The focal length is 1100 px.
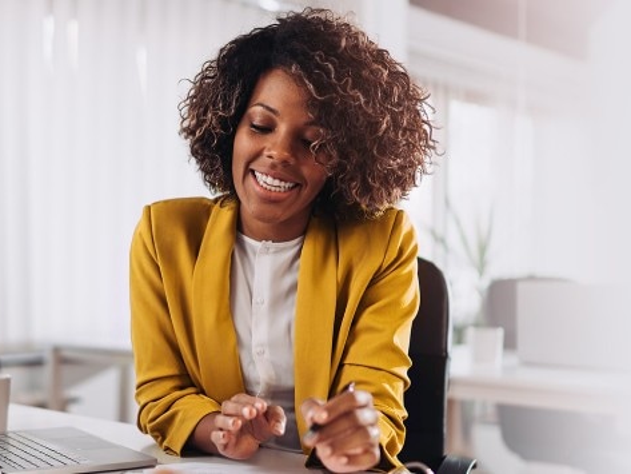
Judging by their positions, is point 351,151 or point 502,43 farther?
point 502,43

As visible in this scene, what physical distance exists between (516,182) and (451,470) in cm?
367

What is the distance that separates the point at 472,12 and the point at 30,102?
201 centimetres

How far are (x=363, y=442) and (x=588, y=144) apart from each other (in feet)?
10.6

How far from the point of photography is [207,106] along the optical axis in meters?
1.56

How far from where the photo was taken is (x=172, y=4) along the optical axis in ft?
14.0

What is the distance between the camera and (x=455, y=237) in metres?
5.14

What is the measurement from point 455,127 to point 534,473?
1.91 meters

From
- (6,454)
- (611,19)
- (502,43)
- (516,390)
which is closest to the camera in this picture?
(6,454)

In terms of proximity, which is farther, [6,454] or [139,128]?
[139,128]

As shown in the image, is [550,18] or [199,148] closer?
[199,148]

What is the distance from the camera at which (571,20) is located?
4.29 meters

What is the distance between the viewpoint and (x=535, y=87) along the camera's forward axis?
4559 mm

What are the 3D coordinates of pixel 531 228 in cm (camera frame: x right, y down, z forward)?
(89, -3, 447)

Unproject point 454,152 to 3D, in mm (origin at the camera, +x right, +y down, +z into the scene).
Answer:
(648, -394, 5119)

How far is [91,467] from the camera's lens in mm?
1272

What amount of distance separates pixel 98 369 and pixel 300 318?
2894 millimetres

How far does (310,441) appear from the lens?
1.14 m

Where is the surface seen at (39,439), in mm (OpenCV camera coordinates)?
(-344, 257, 1470)

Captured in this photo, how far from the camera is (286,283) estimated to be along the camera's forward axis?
1.48 metres

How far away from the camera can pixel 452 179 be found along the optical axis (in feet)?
16.8

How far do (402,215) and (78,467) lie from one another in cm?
53

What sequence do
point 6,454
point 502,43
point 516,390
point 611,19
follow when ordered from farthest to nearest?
point 502,43, point 611,19, point 516,390, point 6,454
